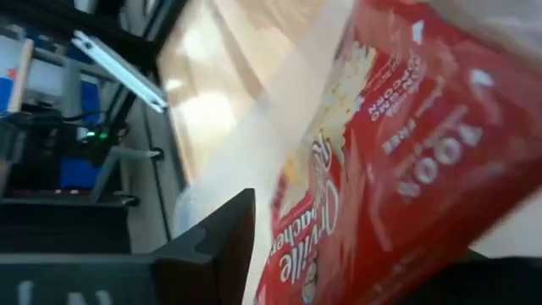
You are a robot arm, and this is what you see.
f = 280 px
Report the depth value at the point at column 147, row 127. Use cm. 269.5
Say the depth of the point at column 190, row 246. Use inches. 2.5
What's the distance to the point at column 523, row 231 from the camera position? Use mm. 110
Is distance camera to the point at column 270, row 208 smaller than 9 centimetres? no
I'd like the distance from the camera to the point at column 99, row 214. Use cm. 243.3
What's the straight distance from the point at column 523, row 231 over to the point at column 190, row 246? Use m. 0.129
